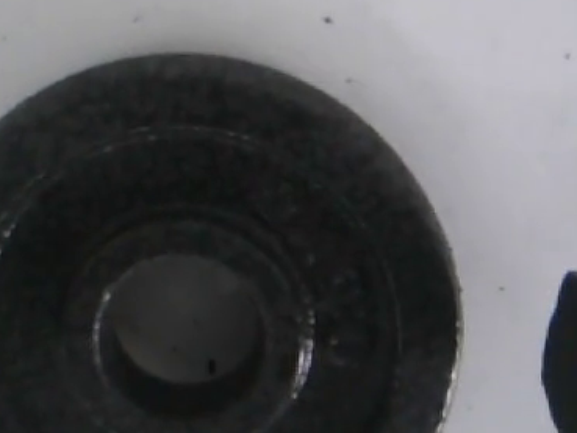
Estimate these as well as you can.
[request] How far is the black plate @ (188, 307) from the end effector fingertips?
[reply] 25 mm in a straight line.
